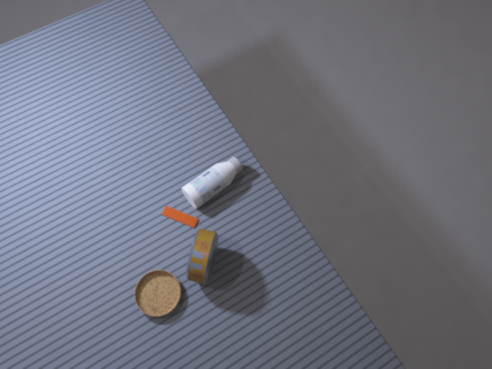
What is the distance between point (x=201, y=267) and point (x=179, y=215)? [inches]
5.5
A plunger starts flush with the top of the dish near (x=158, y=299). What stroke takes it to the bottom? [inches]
0.4
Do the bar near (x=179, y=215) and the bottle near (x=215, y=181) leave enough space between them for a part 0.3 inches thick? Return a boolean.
True
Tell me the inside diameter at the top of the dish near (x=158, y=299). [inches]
2.9
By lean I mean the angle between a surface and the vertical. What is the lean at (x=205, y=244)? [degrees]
79
